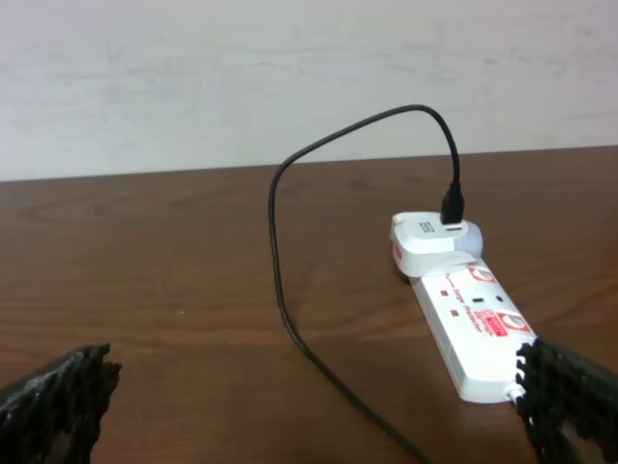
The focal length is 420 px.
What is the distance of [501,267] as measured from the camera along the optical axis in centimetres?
38.8

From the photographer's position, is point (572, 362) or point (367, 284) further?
point (367, 284)

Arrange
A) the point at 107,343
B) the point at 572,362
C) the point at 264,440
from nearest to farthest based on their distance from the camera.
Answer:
the point at 572,362
the point at 264,440
the point at 107,343

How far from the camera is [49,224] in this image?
50.0 cm

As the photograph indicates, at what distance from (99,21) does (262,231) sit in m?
0.330

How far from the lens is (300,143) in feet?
1.955

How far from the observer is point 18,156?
582 mm

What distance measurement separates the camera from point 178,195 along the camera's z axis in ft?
1.788

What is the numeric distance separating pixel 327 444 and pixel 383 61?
0.464 meters

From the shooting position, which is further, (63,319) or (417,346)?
(63,319)

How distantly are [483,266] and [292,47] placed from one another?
1.191 feet

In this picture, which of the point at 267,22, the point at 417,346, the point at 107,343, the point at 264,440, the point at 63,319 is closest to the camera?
the point at 264,440

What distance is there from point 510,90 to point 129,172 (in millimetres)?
550

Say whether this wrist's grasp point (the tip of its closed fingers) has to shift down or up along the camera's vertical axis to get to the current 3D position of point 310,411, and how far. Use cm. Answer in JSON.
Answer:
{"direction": "down", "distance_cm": 8.0}

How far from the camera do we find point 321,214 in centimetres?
48.0

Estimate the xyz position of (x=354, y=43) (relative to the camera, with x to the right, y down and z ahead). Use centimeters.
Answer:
(5.8, -24.0, 52.9)

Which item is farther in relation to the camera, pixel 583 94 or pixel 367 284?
pixel 583 94

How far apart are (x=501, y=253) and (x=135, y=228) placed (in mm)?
394

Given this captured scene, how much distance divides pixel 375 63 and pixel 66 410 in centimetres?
54.5

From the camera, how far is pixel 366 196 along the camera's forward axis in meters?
0.510

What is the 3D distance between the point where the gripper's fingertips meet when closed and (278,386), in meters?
0.204

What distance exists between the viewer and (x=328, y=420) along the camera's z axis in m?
0.260

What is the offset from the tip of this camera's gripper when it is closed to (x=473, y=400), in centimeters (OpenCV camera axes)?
(10.5, 7.2, 17.0)

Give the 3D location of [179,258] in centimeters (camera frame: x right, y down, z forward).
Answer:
(-13.1, 2.6, 42.1)

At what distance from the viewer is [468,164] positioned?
0.584m

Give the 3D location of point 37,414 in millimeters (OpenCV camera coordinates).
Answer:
(-48, 32, 73)

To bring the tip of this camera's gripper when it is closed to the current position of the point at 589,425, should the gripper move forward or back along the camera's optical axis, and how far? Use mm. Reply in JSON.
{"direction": "back", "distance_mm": 26}
